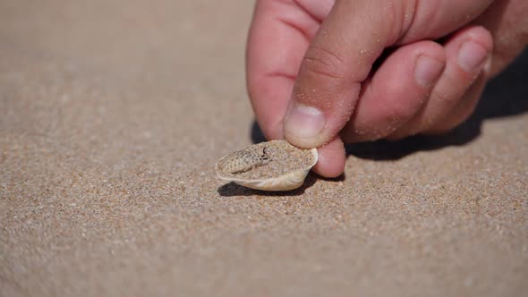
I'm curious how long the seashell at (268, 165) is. ~38 mm
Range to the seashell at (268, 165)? ~292 mm
